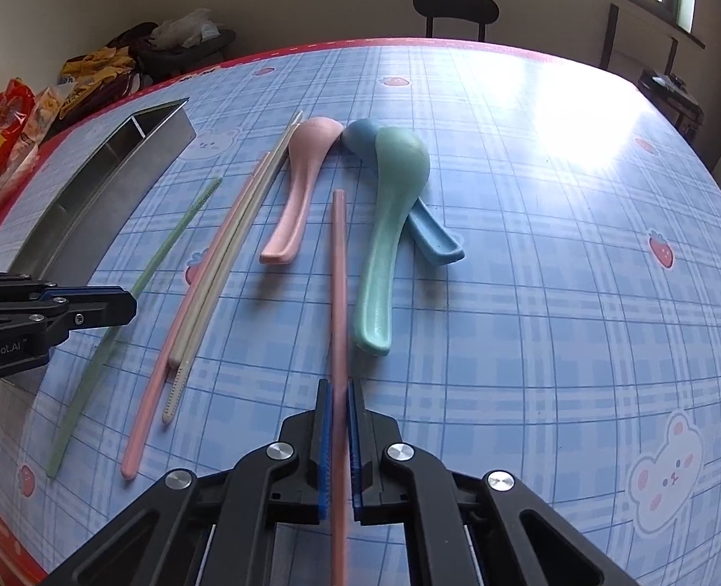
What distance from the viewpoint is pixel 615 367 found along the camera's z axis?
121 millimetres

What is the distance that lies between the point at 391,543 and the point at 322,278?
12.4 cm

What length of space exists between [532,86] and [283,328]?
1.128 ft

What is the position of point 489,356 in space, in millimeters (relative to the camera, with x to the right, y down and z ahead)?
(56, 27, 133)

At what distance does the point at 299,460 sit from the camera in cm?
7.8

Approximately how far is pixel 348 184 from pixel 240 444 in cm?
15.7

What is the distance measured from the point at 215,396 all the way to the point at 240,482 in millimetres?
80

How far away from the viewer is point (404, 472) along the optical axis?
0.234 ft

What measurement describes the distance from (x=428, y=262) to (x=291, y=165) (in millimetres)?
111

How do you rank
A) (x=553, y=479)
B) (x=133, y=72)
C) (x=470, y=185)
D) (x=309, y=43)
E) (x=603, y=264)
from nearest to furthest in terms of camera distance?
(x=553, y=479) → (x=603, y=264) → (x=470, y=185) → (x=133, y=72) → (x=309, y=43)

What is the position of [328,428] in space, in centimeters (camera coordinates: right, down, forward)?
(-0.9, 4.0, 9.2)

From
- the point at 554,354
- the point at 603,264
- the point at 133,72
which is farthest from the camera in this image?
the point at 133,72

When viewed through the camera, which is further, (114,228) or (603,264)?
(114,228)

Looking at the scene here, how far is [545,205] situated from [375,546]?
7.88 inches

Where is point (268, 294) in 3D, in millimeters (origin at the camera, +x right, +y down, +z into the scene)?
(-46, 1, 160)

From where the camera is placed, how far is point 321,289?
15.8 cm

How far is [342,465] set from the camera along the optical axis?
0.114 metres

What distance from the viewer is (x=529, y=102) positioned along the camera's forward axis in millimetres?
244

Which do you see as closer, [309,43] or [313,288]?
[313,288]

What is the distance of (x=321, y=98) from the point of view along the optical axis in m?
0.265

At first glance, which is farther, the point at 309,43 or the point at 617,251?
the point at 309,43

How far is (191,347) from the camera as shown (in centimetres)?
14.4

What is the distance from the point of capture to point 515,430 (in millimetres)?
115
